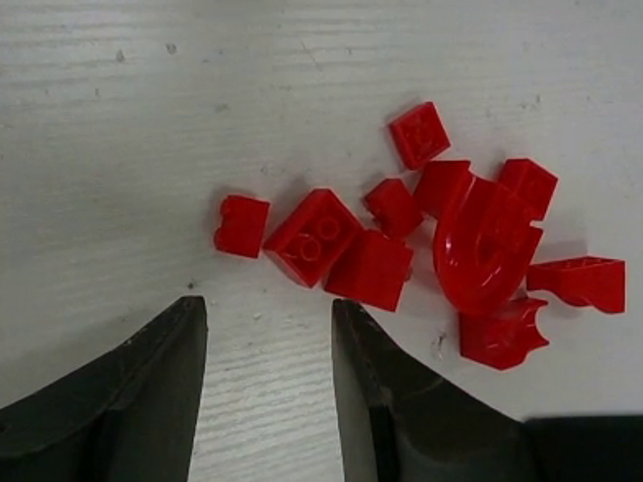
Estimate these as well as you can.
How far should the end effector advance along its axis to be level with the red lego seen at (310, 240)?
It's 3.1 centimetres.
